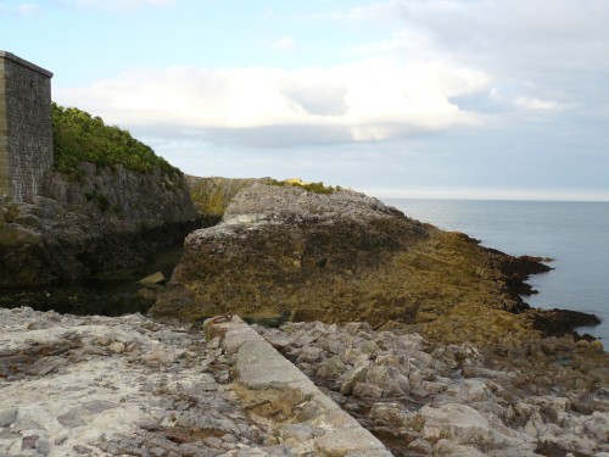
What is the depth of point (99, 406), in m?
6.359
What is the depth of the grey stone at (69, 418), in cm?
593.8
